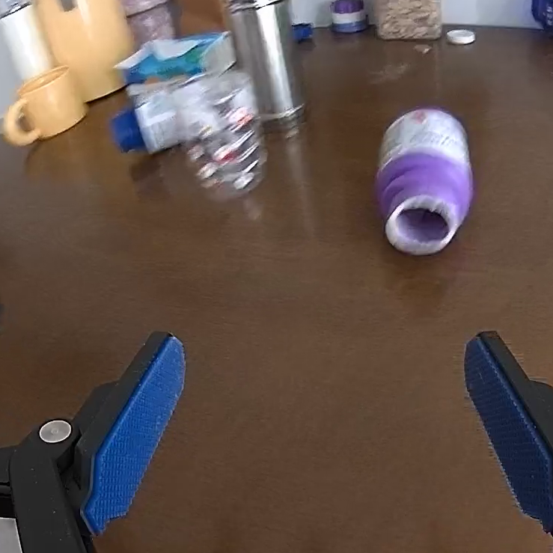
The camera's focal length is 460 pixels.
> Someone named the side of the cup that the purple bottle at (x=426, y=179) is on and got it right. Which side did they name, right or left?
right
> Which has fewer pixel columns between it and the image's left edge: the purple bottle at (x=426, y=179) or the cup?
the cup
